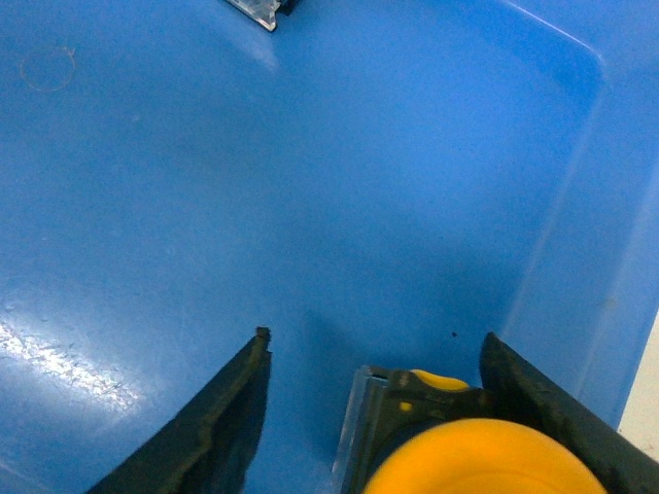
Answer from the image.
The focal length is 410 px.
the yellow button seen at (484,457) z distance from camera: 0.061 m.
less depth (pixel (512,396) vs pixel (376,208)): Pixel (512,396).
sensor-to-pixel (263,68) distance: 0.138 m.
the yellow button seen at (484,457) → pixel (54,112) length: 0.149 m.
